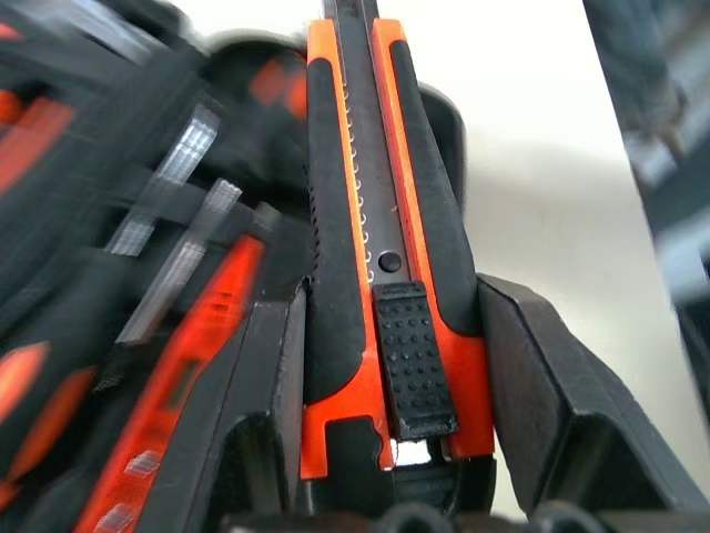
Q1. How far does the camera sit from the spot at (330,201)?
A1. Maybe 11 centimetres.

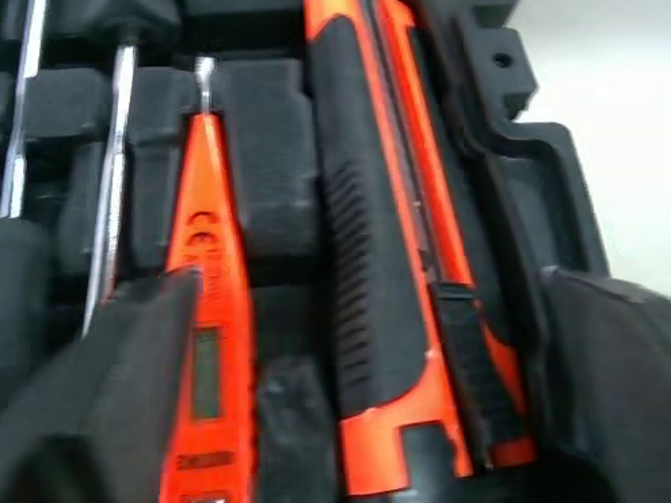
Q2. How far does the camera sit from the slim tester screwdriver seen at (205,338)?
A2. Maybe 10 centimetres.

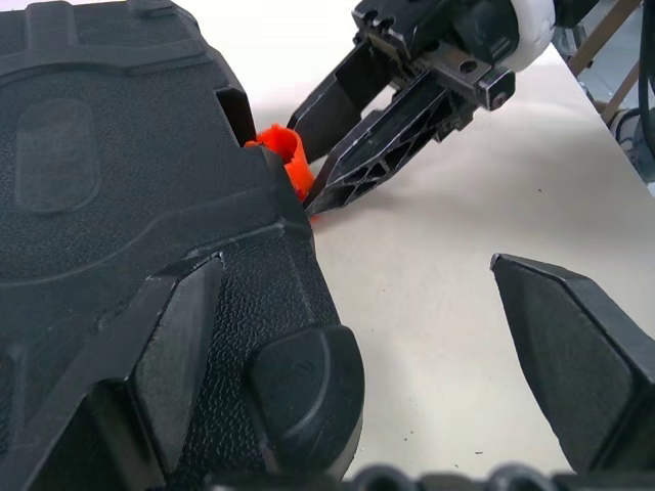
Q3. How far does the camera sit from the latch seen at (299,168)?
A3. Maybe 17 centimetres.

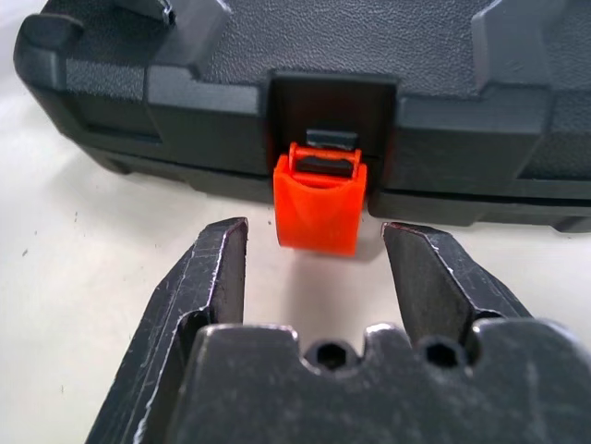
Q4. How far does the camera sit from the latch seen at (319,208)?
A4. Maybe 11 centimetres.

